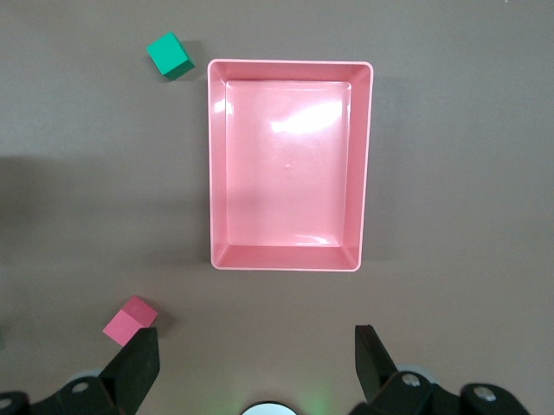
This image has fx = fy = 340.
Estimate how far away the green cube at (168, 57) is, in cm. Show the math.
Physical span: about 5.1 cm
Opposite edges: (156, 65), (184, 48)
Span in the image = sqrt((184 - 156)^2 + (65 - 48)^2) = 33 px
Distance = focal length * physical span / span in the image = 340 * 5.1 / 33 = 52.5 cm
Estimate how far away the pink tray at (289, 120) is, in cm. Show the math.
Physical span: about 32.7 cm
Opposite edges: (287, 269), (290, 61)
Span in the image = sqrt((290 - 287)^2 + (269 - 61)^2) = 208 px
Distance = focal length * physical span / span in the image = 340 * 32.7 / 208 = 53.5 cm
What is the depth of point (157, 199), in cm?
62.2
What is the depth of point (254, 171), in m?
0.61
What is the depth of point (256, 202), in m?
0.62
